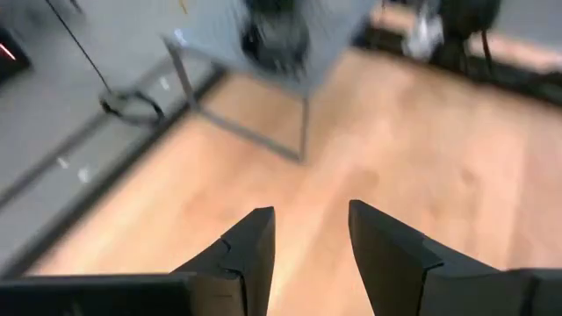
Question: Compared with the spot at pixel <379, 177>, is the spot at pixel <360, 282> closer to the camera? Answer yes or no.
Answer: yes

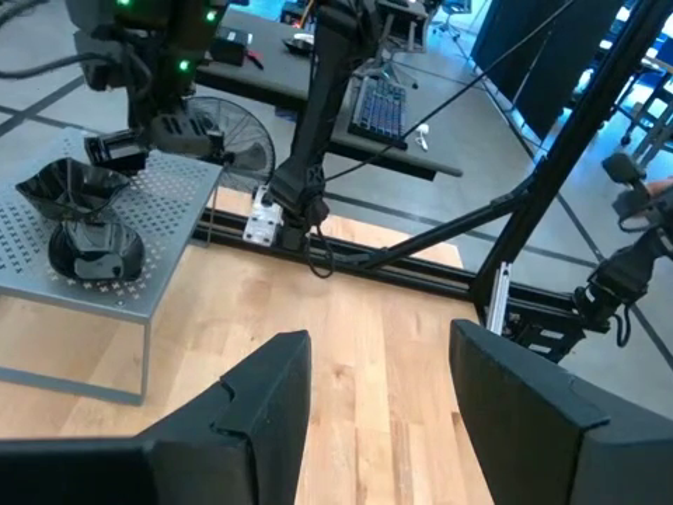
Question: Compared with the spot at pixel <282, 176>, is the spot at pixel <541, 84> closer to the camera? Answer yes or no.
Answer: no

